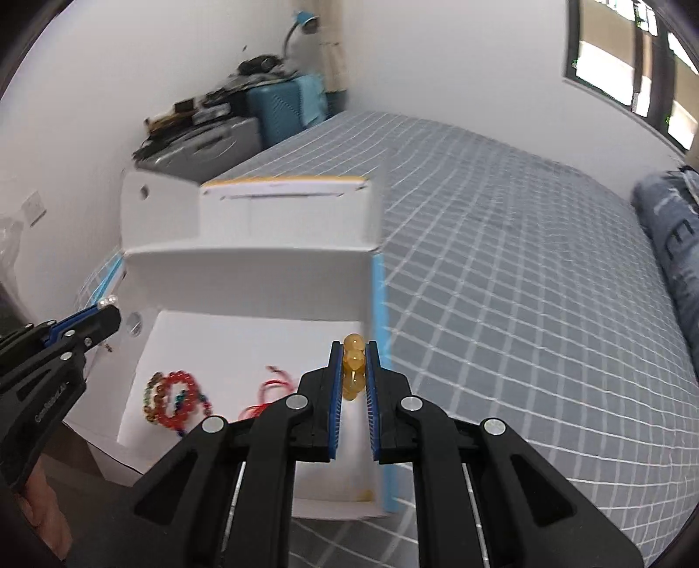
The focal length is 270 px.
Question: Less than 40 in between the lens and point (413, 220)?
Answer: yes

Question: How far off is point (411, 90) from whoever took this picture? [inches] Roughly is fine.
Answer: Close to 36 in.

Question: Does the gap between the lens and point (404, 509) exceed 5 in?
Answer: yes

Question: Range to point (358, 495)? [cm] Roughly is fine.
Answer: 20 cm or so.

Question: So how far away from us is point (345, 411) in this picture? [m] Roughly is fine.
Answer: Its depth is about 0.27 m.

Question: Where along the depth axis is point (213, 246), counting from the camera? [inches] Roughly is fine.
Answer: Roughly 10 in.

